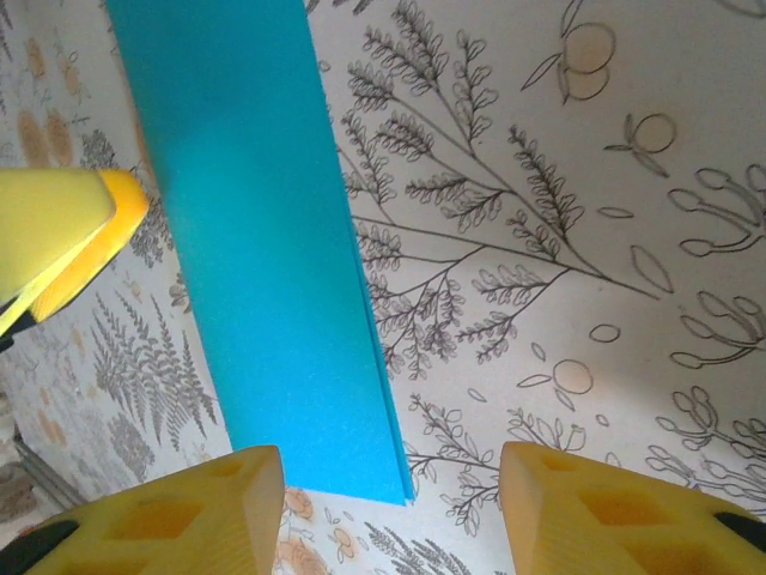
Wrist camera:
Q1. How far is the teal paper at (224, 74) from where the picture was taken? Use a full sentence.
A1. From the viewpoint of this photo, the teal paper is 0.152m away.

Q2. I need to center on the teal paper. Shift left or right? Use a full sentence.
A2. Horizontally, the teal paper is offset from the gripper to the left.

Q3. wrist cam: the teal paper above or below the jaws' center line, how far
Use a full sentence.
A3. In the end effector frame, the vertical misalignment between the approach axis and the teal paper is 0.070m up.

